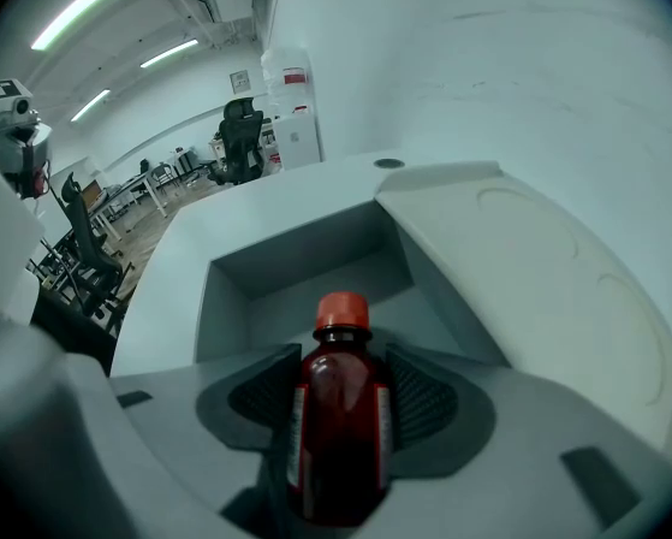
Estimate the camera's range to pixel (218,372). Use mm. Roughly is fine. Pixel (218,372) sits about 55 millimetres away.
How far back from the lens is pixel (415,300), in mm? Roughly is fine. About 122 millimetres from the camera.
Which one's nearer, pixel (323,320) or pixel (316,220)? Closer: pixel (323,320)
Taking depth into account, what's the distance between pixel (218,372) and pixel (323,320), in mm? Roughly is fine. Roughly 54 millimetres.
